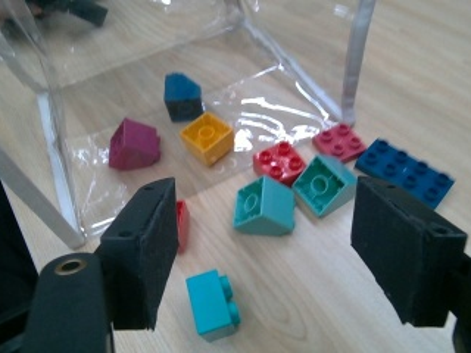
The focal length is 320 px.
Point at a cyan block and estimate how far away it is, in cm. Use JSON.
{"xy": [265, 200], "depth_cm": 21.0}
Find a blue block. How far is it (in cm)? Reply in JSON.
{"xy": [384, 162], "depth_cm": 24.4}
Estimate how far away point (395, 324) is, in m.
0.190
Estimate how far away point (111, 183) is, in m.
0.265
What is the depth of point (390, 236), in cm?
8.2
